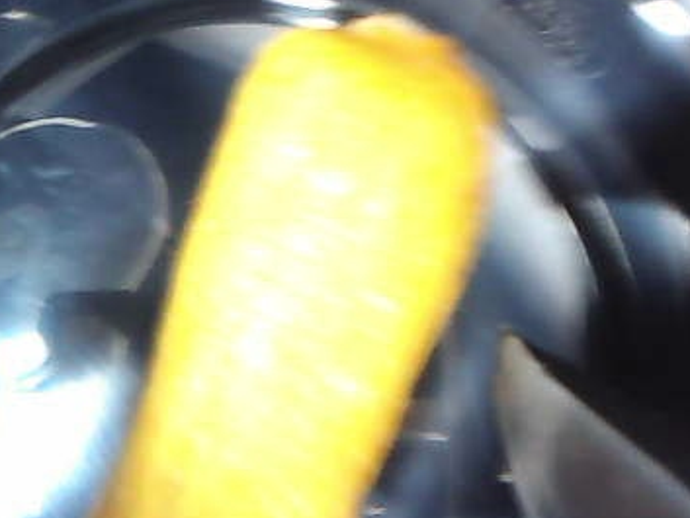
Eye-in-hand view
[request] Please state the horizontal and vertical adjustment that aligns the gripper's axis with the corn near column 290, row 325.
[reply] Right 5 millimeters; up 17 millimeters.
